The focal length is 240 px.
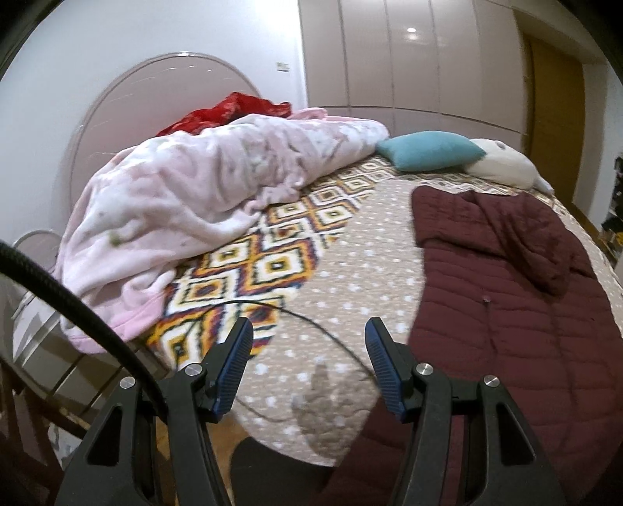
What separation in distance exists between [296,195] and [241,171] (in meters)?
0.200

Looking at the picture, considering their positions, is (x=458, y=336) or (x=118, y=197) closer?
(x=458, y=336)

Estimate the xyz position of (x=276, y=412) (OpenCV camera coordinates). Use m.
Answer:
(-0.038, 0.174, 0.230)

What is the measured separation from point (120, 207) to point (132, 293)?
160 mm

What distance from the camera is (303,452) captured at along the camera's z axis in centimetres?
19.9

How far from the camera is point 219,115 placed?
987 millimetres

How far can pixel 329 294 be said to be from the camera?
374mm

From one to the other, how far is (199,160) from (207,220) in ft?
0.457

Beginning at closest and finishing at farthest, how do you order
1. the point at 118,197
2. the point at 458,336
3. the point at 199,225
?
the point at 458,336, the point at 118,197, the point at 199,225

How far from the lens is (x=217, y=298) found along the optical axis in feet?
1.271

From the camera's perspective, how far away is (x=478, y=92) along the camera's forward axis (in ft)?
4.364

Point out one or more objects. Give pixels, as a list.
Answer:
- jacket [526, 311]
- thin black cable [310, 321]

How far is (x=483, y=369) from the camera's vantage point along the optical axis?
0.200 meters

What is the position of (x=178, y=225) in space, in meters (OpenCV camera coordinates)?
(-0.267, -0.068, 0.429)

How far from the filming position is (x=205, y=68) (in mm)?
949

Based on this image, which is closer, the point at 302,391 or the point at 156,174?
the point at 302,391

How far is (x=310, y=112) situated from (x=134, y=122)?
0.967 metres

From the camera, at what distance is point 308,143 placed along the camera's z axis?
69.6 cm
